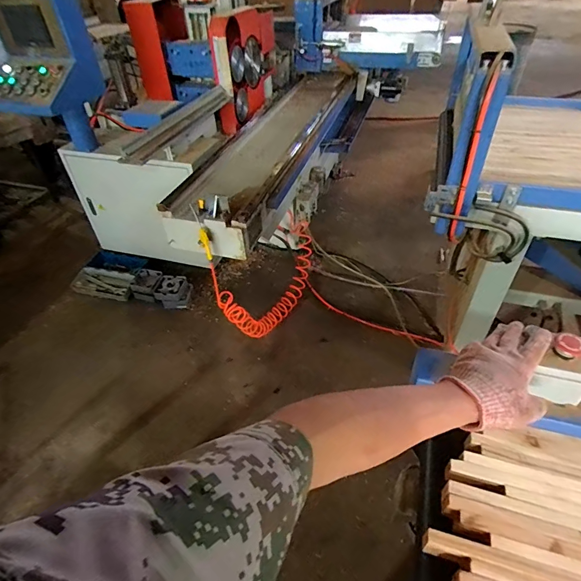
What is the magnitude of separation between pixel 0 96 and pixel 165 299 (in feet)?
4.001

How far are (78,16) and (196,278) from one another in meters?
1.398

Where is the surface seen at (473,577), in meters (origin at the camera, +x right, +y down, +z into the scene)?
(0.212, 0.334, 0.441)

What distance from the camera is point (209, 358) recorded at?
73.01 inches

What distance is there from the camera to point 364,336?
1.980 metres

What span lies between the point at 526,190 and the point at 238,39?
1731 mm

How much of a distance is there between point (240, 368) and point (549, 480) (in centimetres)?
145.6

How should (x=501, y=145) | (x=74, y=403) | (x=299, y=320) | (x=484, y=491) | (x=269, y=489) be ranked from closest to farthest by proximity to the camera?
(x=269, y=489), (x=484, y=491), (x=501, y=145), (x=74, y=403), (x=299, y=320)

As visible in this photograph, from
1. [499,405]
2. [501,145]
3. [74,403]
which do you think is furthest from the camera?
[74,403]

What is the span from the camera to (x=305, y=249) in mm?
2280

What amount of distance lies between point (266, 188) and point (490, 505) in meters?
1.347

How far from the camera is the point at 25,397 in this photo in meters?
1.593

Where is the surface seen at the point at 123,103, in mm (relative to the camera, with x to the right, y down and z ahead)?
(-942, -1051, 2132)

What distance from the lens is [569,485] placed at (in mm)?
509

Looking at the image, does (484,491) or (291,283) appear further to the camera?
(291,283)

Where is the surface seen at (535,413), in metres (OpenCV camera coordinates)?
(0.312, 0.156, 0.482)

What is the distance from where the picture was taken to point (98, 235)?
2.270 meters

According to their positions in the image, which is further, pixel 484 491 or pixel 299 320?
pixel 299 320

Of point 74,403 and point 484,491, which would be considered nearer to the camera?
point 484,491

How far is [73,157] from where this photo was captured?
1.774m

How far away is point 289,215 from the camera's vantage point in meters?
2.172

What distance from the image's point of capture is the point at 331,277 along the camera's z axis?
225.3 cm

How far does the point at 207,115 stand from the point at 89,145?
76.4 centimetres
